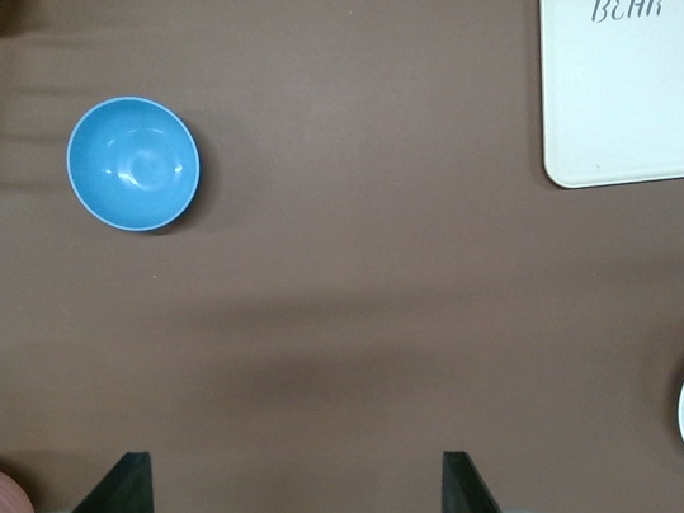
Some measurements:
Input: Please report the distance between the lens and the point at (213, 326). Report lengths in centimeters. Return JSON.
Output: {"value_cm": 58.1}
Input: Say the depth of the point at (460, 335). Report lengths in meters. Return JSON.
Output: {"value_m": 0.598}
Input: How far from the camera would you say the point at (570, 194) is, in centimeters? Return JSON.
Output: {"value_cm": 58.4}
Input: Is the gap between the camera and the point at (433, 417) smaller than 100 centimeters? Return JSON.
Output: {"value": true}
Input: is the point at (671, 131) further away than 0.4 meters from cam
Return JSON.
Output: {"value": true}
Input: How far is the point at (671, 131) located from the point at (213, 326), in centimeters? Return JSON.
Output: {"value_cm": 58.2}
